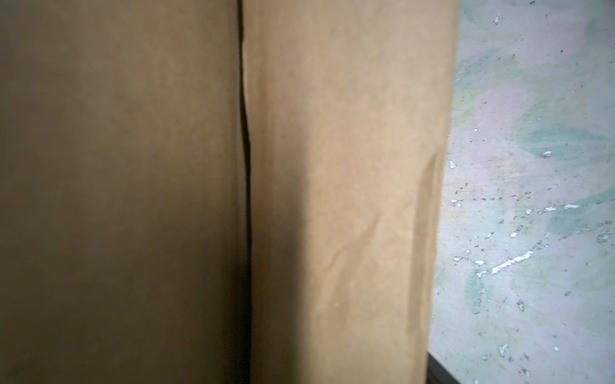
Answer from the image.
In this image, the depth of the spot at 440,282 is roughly 195 millimetres.
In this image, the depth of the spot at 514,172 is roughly 177 millimetres.
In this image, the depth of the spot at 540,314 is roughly 172 millimetres.
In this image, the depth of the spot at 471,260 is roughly 187 millimetres.
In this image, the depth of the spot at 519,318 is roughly 176 millimetres.
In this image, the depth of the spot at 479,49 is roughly 184 millimetres.
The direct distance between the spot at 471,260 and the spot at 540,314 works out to 59 millimetres.
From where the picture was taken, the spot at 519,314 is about 176 millimetres away.
